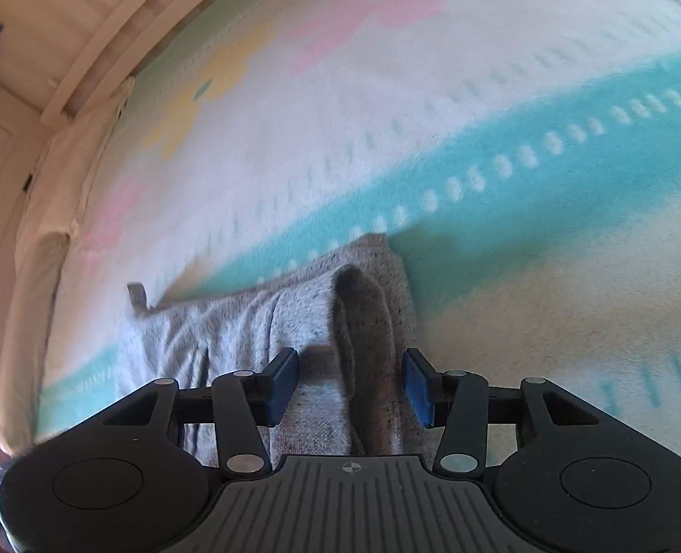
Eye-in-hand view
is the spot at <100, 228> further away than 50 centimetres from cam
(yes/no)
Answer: yes
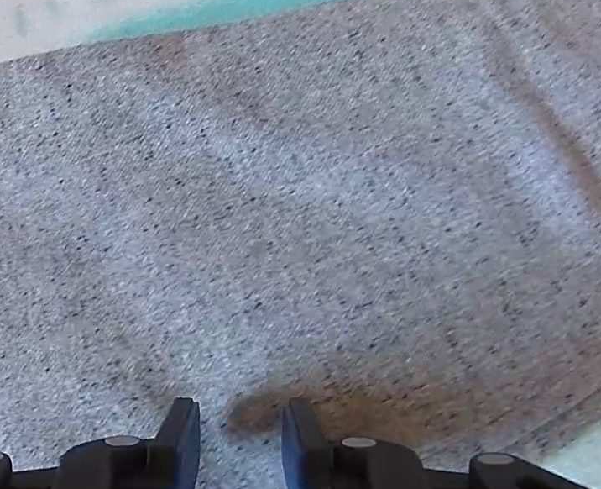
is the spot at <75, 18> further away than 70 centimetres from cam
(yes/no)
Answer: no
